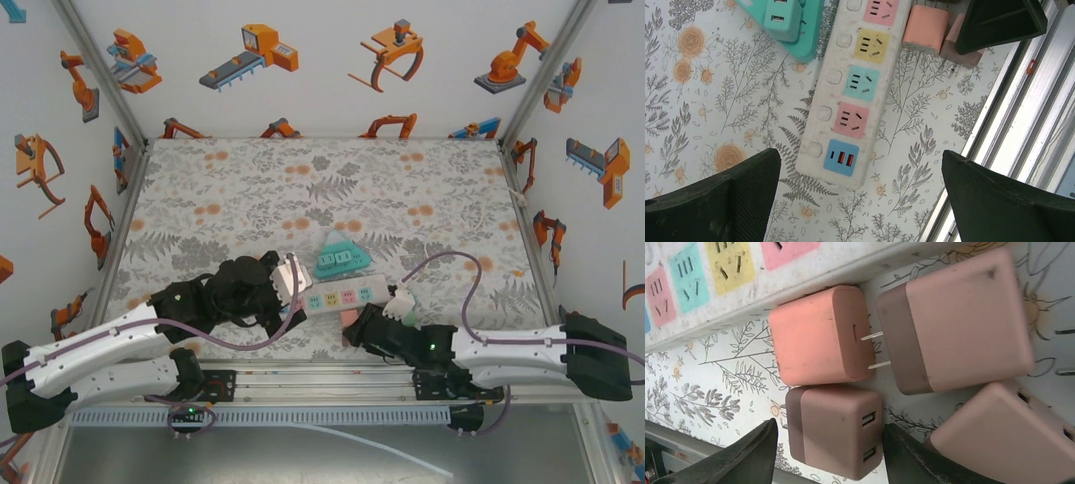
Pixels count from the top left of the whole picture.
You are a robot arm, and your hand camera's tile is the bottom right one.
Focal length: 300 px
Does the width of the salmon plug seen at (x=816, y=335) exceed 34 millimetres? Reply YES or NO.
YES
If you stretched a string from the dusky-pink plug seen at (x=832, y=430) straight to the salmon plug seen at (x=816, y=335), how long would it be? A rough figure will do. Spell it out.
forty-three millimetres
